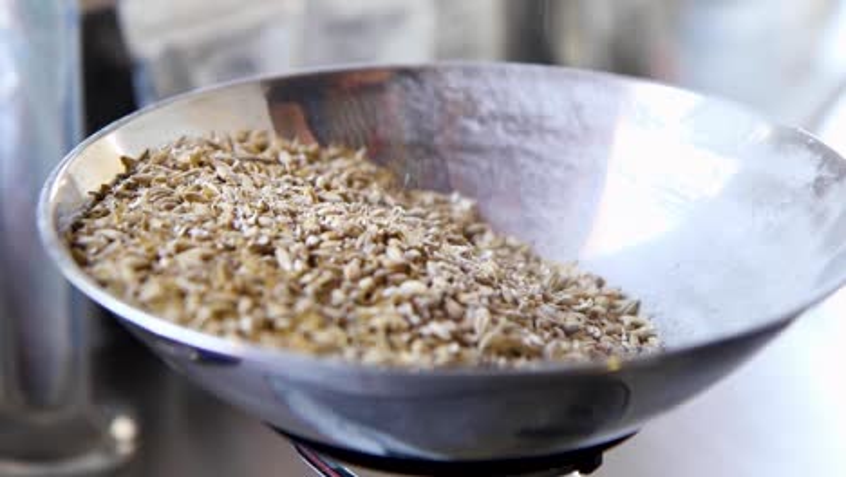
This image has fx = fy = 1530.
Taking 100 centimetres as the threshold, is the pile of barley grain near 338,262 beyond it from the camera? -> No.
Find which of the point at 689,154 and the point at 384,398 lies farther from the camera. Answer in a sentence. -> I'd go with the point at 689,154.
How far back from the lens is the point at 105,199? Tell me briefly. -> About 42.6 centimetres from the camera.
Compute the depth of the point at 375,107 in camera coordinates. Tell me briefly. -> Around 49.0 centimetres.
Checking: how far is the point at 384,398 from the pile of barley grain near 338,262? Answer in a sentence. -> I'd say 6.3 centimetres.
